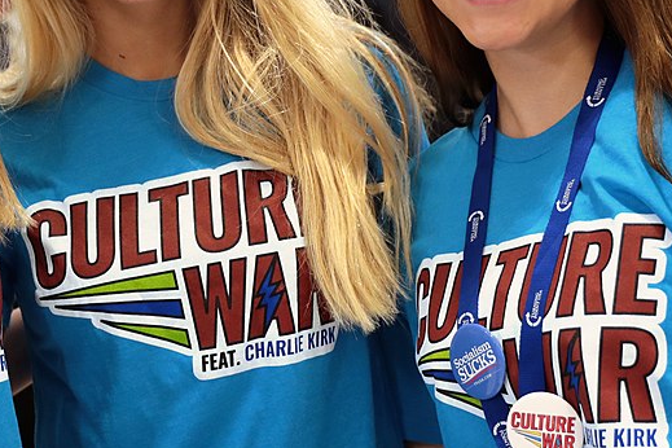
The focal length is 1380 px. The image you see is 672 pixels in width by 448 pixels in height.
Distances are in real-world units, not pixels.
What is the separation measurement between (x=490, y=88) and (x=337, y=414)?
16.9 inches

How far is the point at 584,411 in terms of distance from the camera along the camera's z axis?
1.36m

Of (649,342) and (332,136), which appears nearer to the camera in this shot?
(649,342)

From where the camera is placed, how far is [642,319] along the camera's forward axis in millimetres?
1336

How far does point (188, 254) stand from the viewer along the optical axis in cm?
152

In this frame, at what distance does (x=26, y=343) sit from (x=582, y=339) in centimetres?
72

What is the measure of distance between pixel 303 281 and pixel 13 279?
349mm

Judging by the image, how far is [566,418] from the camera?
135cm

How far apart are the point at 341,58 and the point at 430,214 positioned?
242 millimetres

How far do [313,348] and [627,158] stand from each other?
1.34ft

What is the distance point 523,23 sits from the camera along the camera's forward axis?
4.69 feet

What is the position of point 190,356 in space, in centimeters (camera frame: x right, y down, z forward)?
(-16, 14, 151)

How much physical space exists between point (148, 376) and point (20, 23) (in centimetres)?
50

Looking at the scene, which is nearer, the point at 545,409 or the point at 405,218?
the point at 545,409

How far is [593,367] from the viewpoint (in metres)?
1.35

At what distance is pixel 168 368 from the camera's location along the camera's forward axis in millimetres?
1512

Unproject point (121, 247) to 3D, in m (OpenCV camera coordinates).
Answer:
(-0.24, 0.03, 1.53)

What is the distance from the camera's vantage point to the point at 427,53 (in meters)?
1.67

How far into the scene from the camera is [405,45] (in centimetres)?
239

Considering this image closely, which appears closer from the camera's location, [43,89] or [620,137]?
[620,137]

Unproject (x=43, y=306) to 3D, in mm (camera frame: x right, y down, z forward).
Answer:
(-334, 94, 1568)
